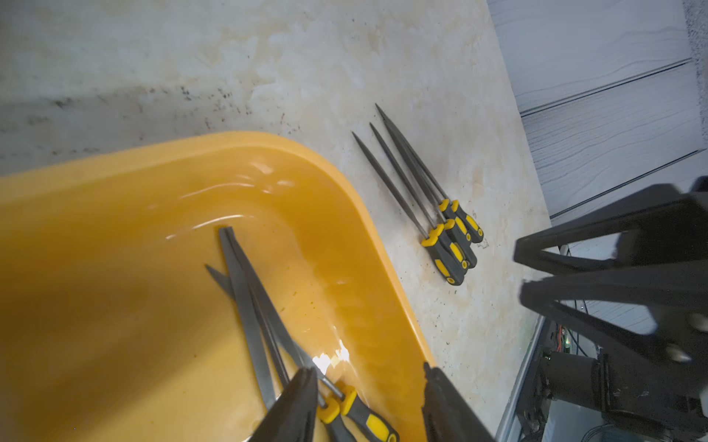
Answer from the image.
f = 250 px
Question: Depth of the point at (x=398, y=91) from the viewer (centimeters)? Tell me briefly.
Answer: Relative to the camera, the point at (x=398, y=91) sits at a depth of 25.9 centimetres.

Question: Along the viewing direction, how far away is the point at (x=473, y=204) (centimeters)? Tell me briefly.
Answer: The z-distance from the camera to the point at (x=473, y=204) is 33.3 centimetres.

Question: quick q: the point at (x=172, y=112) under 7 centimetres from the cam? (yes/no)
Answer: No.

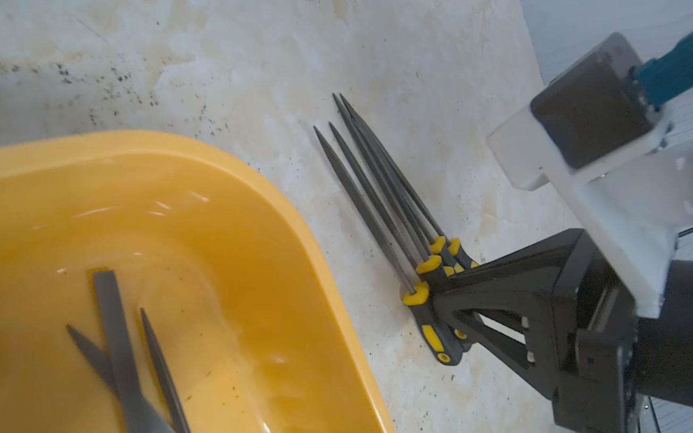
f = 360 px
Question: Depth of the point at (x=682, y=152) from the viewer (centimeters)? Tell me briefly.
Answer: Relative to the camera, the point at (x=682, y=152) sits at a depth of 13.9 centimetres.

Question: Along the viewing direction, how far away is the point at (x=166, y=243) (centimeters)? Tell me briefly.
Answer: The z-distance from the camera to the point at (x=166, y=243) is 13.1 centimetres.

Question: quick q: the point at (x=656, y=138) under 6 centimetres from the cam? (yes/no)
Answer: No.

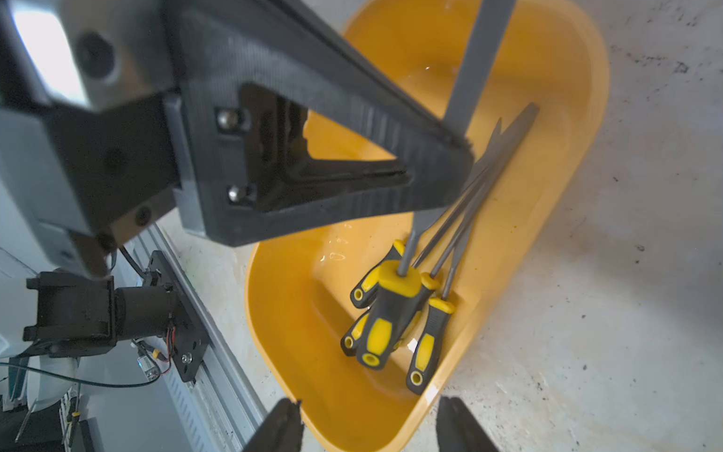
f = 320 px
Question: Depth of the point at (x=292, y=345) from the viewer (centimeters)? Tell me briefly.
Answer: Relative to the camera, the point at (x=292, y=345) sits at a depth of 24.0 centimetres.

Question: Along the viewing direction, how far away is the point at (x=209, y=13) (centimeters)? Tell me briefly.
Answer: The z-distance from the camera to the point at (x=209, y=13) is 6.3 centimetres.

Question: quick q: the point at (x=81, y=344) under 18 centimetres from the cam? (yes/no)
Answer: No.

